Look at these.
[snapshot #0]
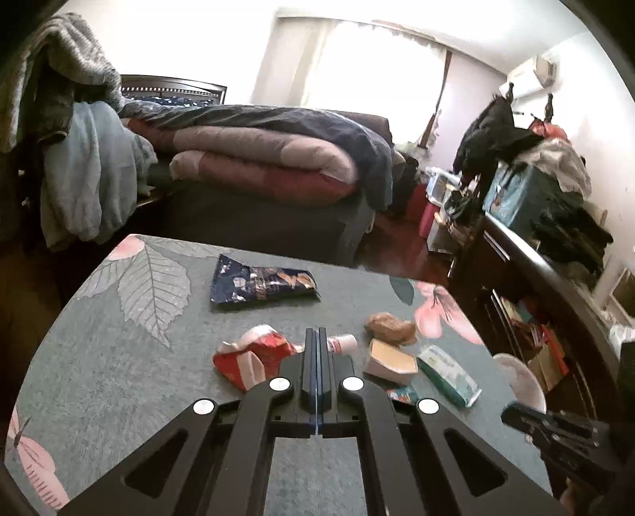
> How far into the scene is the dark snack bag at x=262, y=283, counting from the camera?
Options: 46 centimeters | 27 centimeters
27 centimeters
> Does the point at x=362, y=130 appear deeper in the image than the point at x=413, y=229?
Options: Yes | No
No
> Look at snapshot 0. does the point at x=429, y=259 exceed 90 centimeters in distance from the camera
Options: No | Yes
Yes
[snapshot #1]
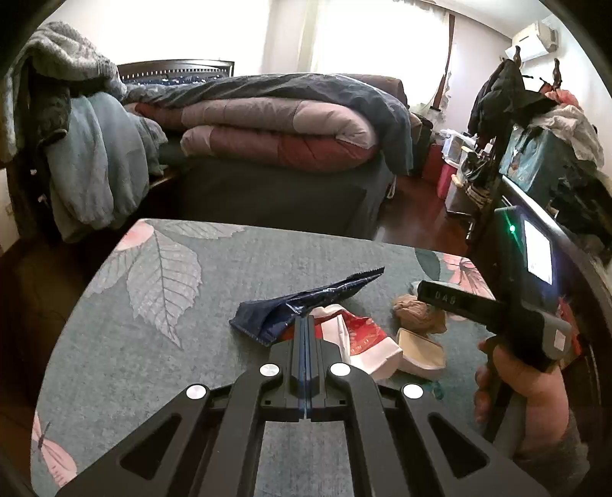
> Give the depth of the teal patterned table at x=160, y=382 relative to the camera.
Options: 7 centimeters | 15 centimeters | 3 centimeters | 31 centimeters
15 centimeters
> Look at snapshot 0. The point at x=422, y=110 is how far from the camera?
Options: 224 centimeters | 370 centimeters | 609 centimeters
224 centimeters
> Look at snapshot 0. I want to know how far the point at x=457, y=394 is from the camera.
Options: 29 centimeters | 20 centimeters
20 centimeters
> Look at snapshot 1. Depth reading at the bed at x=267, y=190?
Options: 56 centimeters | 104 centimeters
56 centimeters
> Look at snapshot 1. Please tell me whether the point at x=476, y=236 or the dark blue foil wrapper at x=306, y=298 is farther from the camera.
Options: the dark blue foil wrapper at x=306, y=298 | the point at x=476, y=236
the point at x=476, y=236
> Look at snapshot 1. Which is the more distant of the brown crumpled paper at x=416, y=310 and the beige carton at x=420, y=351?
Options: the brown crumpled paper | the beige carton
the brown crumpled paper
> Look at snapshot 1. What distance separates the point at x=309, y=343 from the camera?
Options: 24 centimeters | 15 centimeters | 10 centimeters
10 centimeters
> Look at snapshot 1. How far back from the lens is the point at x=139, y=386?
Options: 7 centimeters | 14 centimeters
14 centimeters
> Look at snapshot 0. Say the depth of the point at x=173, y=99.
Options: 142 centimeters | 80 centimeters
142 centimeters
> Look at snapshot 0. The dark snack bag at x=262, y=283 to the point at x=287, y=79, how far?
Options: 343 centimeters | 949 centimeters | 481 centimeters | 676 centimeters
343 centimeters
